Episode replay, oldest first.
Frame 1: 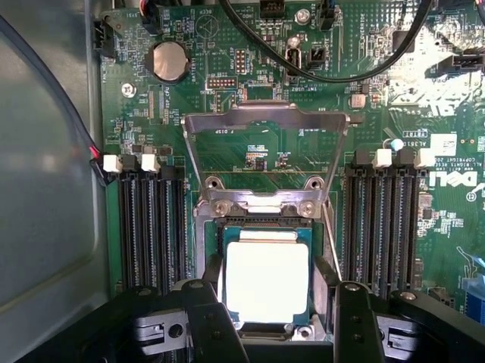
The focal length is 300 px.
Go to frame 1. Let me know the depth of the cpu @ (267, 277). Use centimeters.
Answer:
About 14.5 cm.
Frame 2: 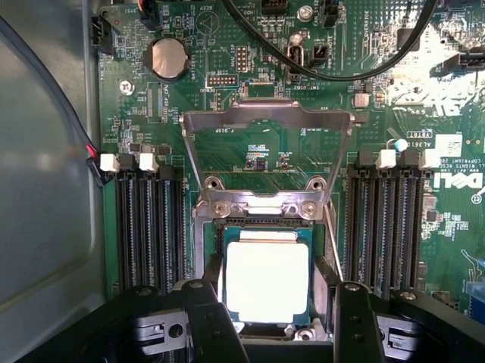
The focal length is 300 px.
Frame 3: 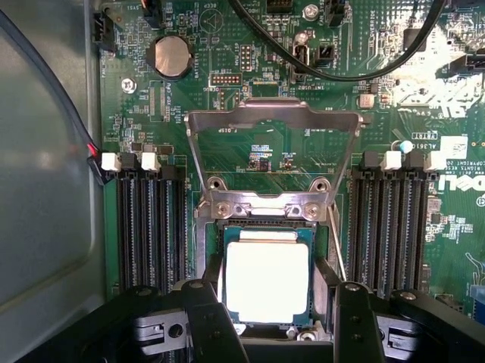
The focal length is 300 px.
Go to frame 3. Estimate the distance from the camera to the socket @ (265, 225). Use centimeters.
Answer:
About 15.7 cm.
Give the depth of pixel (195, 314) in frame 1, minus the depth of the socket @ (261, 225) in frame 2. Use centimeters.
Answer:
-7.1 cm.
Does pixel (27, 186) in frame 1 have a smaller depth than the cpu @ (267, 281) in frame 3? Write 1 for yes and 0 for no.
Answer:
1
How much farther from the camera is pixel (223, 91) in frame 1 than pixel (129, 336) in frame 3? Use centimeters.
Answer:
7.2 cm.
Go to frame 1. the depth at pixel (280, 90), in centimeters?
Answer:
About 16.1 cm.
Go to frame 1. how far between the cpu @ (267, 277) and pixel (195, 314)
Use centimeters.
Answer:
About 6.3 cm.
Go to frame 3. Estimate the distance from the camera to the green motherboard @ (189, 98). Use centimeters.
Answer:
About 15.9 cm.
